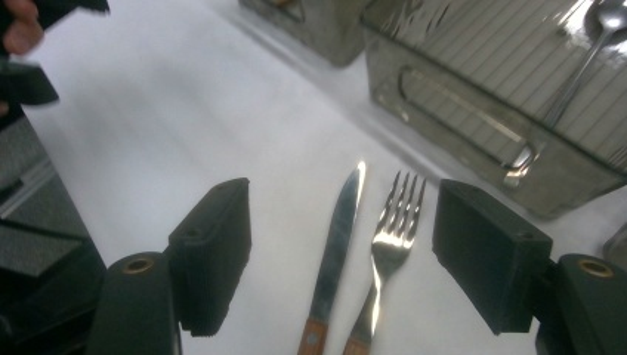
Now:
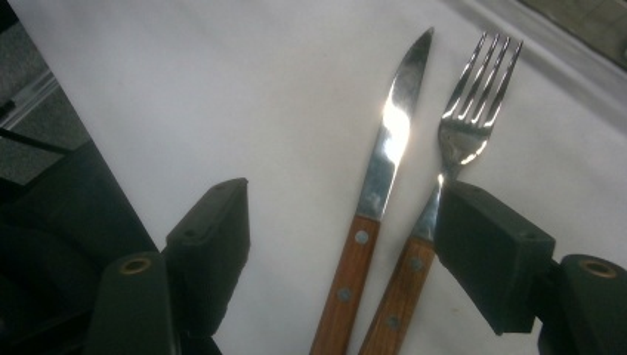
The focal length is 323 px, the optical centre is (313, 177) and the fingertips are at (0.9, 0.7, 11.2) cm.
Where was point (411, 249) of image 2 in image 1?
[349, 348]
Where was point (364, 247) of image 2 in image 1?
[314, 347]
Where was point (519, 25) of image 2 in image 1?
[431, 158]
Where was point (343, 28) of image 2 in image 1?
[299, 160]
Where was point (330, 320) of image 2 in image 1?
out of view
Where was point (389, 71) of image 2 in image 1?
[334, 195]
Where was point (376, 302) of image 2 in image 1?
out of view
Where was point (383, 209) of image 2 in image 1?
[330, 312]
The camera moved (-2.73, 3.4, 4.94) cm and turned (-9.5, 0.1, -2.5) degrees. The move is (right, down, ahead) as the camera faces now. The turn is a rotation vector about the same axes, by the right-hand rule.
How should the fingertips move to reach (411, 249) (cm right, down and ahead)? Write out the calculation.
Match in image 1: (349, 348)
Lens distortion: small
Without the rotation = (349, 348) rotated by (9.5, -0.1, 2.5) degrees = (340, 286)
Disparity in x = 340 - 411 = -71 px
Pixels from centre = 340 - 313 = 27 px
Depth = (focal length * move right - pixels from centre * move ahead) / disparity = (323 * (-2.73) - 27 * 4.94) / (-71) = (-881.79 - 133.38) / (-71) = -1015.17 / (-71) = 14.3 cm
Right of the camera = (x - centre x) * depth / focal length = (411 - 313) * 14.3 / 323 = 4.3 cm
Down from the camera = (y - centre y) * depth / focal length = (249 - 177) * 14.3 / 323 = 3.2 cm
From the fingertips = (right, down, depth) - fingertips = (4.3, 3.2, 14.3) - (0.9, 0.7, 11.2) = (3.4, 2.5, 3.1) cm
Between the fingers? no
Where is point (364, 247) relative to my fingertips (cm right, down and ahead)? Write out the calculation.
Match in image 1: (314, 347)
Lens distortion: small
Without the rotation = (314, 347) rotated by (9.5, -0.1, 2.5) degrees = (308, 283)
Disparity in x = 308 - 364 = -56 px
Pixels from centre = 308 - 313 = -5 px
Depth = (focal length * move right - pixels from centre * move ahead) / disparity = (323 * (-2.73) - (-5) * 4.94) / (-56) = (-881.79 - (-24.7)) / (-56) = -857.09 / (-56) = 15.3 cm
Right of the camera = (x - centre x) * depth / focal length = (364 - 313) * 15.3 / 323 = 2.4 cm
Down from the camera = (y - centre y) * depth / focal length = (247 - 177) * 15.3 / 323 = 3.3 cm
From the fingertips = (right, down, depth) - fingertips = (2.4, 3.3, 15.3) - (0.9, 0.7, 11.2) = (1.5, 2.6, 4.1) cm
Between the fingers? no
